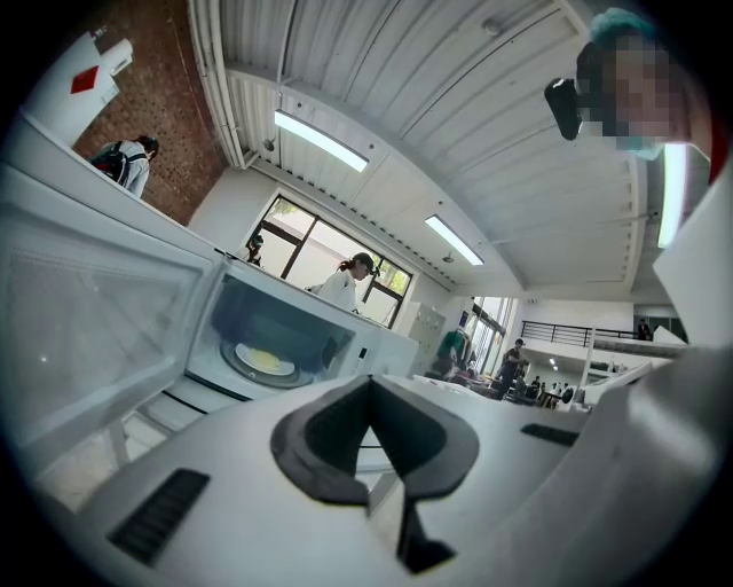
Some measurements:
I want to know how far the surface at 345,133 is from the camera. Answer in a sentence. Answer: The estimated depth of the surface at 345,133 from the camera is 4.9 feet.
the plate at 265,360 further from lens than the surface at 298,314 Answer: no
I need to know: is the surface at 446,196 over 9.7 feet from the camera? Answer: no
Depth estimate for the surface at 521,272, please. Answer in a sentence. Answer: From the viewpoint of this photo, the surface at 521,272 is 7.8 feet away.
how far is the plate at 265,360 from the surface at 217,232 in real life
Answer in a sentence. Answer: Going straight from the surface at 217,232 to the plate at 265,360 covers 10.1 feet.
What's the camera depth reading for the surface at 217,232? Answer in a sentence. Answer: Measured from the camera, the surface at 217,232 is 7.2 feet away.
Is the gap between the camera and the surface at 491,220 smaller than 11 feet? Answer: yes
